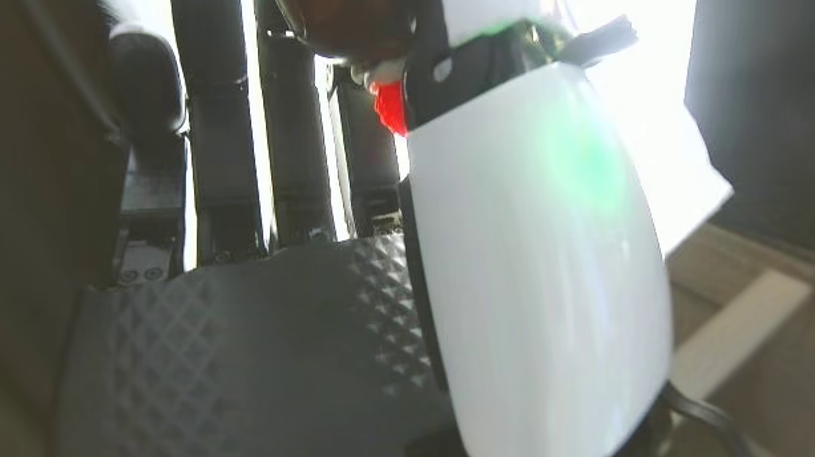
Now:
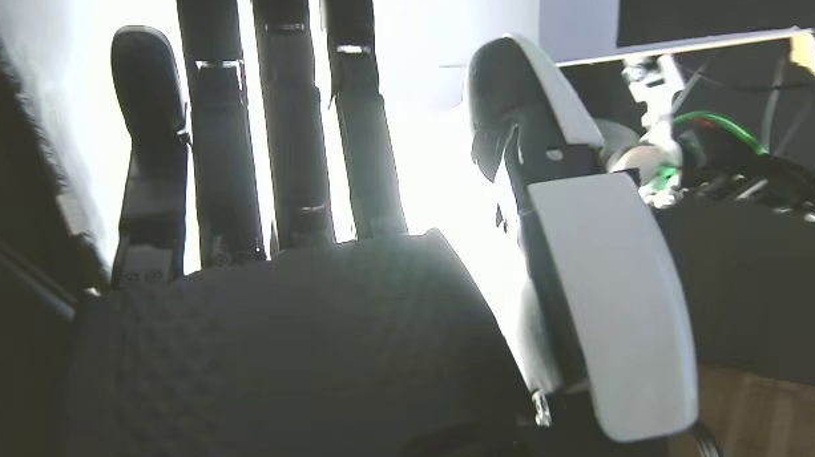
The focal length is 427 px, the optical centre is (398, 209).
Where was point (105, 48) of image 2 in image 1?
out of view
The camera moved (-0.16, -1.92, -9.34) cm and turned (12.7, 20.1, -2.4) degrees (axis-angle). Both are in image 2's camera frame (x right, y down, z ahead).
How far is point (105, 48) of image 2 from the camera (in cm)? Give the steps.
In image 1: out of view, so can't triangulate
Depth ≈ 26.2 cm
